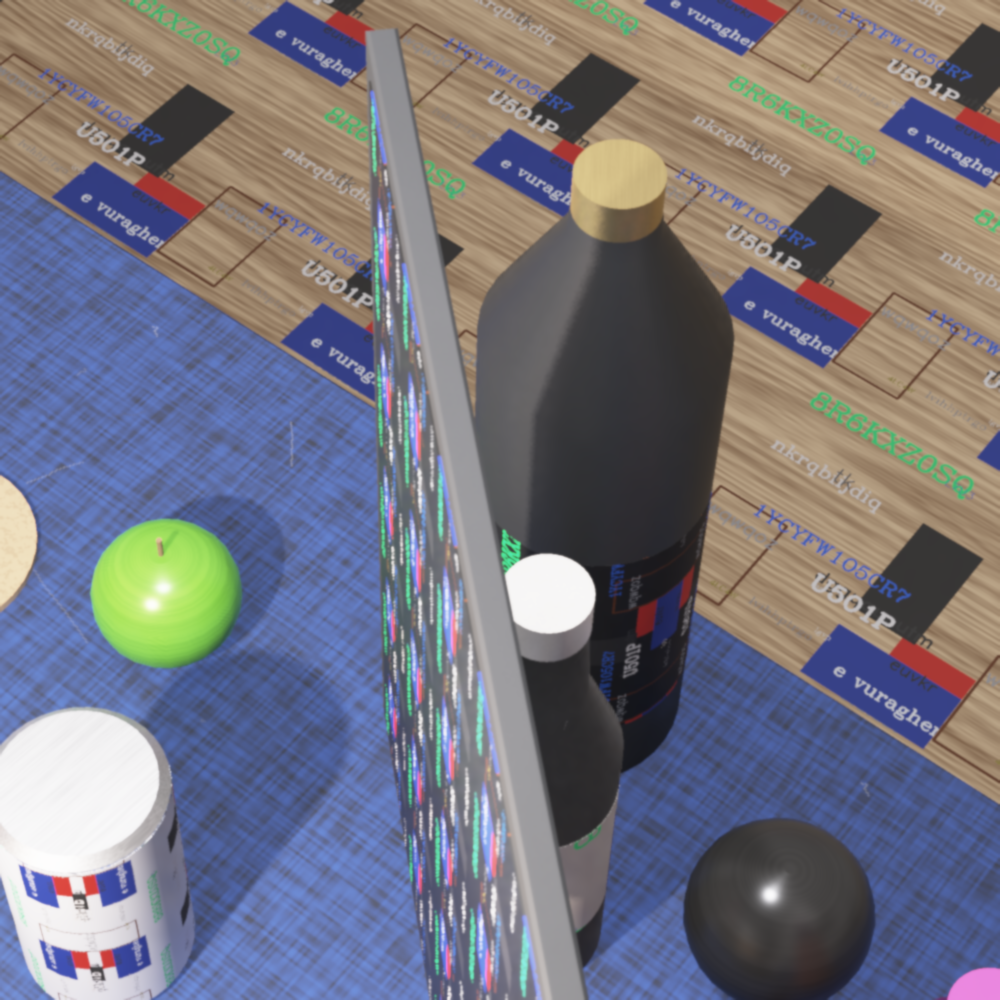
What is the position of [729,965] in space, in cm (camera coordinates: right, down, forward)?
(8.4, 17.1, 93.9)

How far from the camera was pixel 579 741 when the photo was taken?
0.857 m

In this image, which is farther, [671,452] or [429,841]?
[671,452]

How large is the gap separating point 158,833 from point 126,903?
33 mm

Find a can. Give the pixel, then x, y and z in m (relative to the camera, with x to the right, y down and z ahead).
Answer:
[94, 856], at (-0.139, 0.122, 0.877)

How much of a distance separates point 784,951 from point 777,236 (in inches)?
59.05

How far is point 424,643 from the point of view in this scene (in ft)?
2.170

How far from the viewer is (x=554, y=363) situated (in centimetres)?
84.2

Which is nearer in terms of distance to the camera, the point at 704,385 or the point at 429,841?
the point at 429,841

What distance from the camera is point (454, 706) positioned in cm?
59.4

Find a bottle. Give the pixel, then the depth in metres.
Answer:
(610,422), 0.847 metres

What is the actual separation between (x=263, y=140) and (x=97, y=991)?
155.9cm

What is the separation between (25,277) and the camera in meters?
1.186

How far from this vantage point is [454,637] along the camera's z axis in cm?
57.3

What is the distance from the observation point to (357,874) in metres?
1.010

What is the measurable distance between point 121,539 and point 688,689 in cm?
24.2

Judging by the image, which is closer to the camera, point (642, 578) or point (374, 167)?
point (374, 167)

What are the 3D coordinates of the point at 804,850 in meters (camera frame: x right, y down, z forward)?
(0.112, 0.129, 0.941)

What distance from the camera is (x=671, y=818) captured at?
1028 mm
